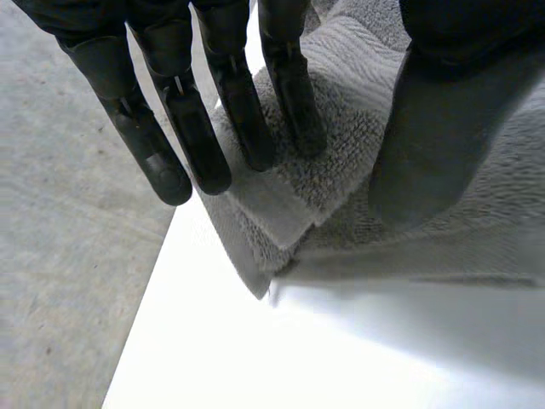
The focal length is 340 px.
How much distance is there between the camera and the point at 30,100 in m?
0.51

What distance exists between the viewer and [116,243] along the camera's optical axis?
0.55 metres

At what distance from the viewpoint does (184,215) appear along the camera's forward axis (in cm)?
56.4

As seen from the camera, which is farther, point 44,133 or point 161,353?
point 44,133

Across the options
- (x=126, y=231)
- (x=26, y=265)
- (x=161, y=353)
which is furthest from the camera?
(x=126, y=231)

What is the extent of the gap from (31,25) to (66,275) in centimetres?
40.0

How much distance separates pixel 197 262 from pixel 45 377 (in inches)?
11.05

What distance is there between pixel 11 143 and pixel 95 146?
0.11 meters

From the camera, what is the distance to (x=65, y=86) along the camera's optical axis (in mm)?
540

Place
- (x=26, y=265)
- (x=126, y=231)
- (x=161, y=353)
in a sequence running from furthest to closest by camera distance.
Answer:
(x=126, y=231)
(x=26, y=265)
(x=161, y=353)

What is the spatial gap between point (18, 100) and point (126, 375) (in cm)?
43.8

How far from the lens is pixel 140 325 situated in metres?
0.51

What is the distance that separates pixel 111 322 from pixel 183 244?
0.17m

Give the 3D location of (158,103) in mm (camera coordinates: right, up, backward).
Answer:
(-213, 193, -620)

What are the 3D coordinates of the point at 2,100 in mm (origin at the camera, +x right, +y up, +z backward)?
(-400, 158, -489)

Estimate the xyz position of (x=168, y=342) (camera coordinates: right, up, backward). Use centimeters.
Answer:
(-13.0, -16.8, -41.1)

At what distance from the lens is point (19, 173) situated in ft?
1.60

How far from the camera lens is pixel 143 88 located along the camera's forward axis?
615 mm

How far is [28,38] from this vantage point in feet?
1.71

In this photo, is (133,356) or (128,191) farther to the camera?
(128,191)

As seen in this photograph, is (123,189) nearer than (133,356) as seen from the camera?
No

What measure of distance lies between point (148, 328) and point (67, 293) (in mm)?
140

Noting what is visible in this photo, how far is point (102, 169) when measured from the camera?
554mm
